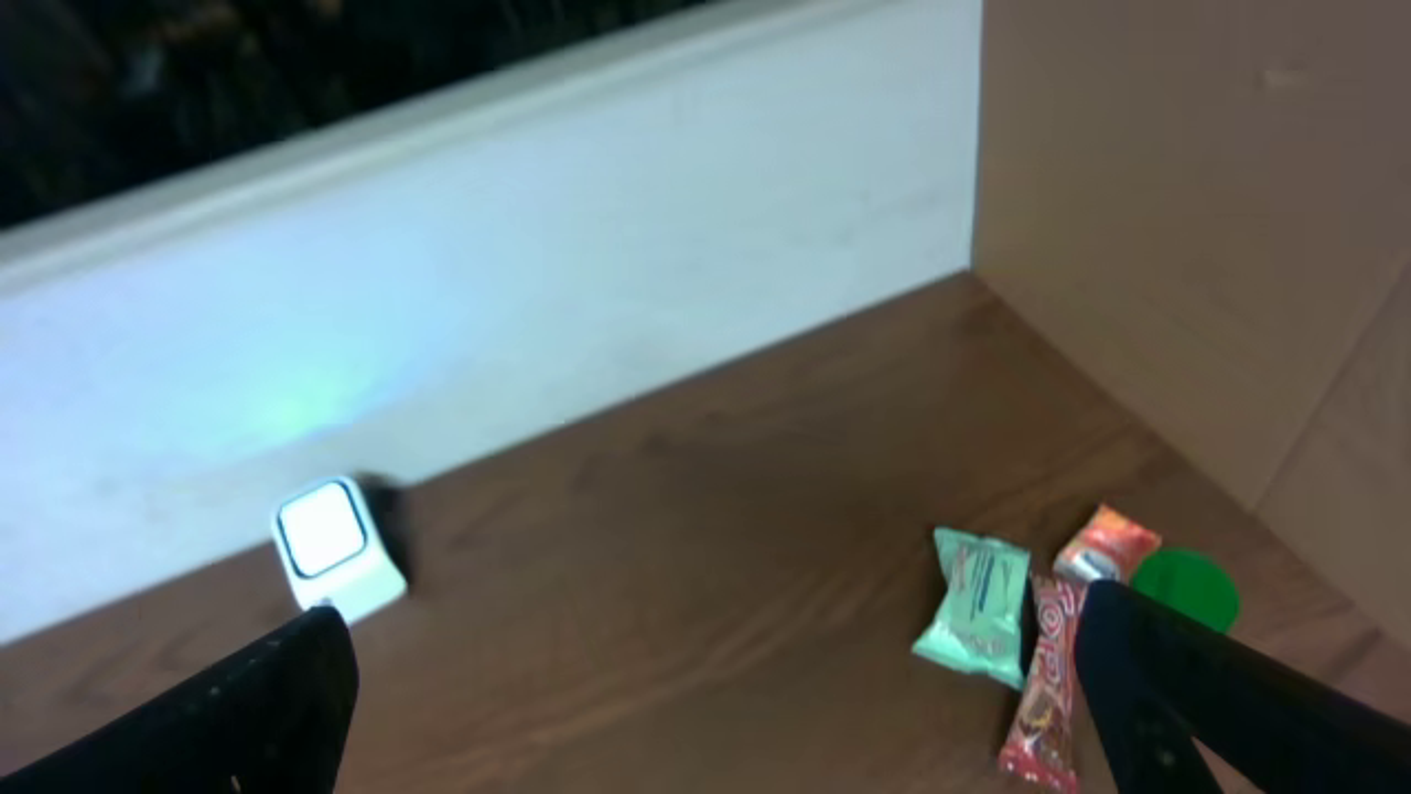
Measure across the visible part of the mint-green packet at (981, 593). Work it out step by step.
Real size ≈ 11.6 cm
Edge pixels: (967, 670), (992, 538)
Apparent size = √((992 - 967)² + (670 - 538)²) = 134 px
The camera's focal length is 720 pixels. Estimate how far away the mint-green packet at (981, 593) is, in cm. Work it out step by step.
Distance = focal length · real size / apparent size = 720 · 11.6 / 134 = 62.3 cm
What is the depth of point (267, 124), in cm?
65.2
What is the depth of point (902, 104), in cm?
73.1
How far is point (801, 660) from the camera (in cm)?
61.9
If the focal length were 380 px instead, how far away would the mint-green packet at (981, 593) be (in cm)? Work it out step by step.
Distance = focal length · real size / apparent size = 380 · 11.6 / 134 = 32.9 cm
